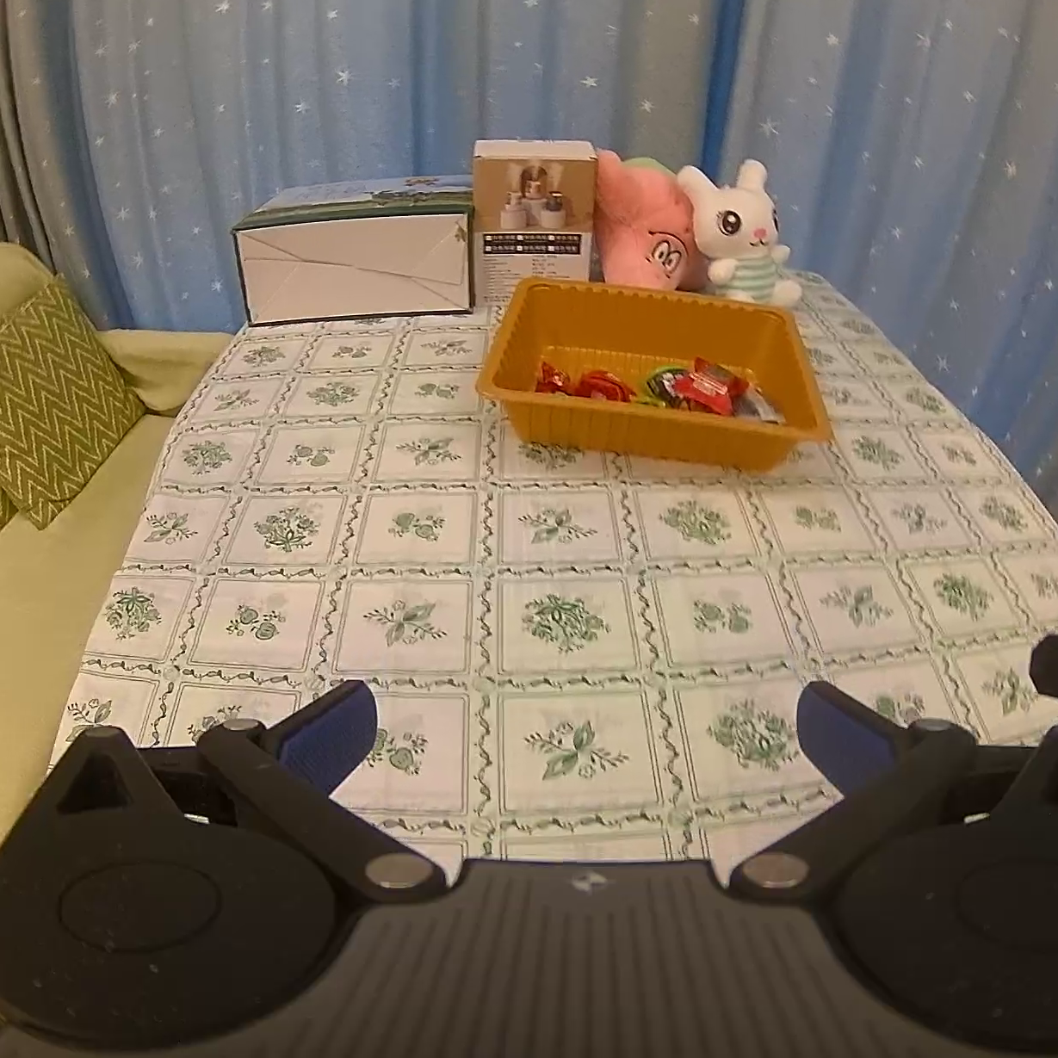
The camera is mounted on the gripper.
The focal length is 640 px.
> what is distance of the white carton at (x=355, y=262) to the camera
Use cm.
62.3cm
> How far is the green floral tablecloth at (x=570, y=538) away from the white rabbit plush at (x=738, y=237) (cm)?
42.6cm
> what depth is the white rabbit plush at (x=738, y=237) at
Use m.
0.647m
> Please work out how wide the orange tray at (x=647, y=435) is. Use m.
0.269m
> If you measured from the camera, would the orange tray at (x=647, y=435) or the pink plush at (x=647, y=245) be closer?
the orange tray
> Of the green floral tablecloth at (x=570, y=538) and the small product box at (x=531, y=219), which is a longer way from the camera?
the small product box
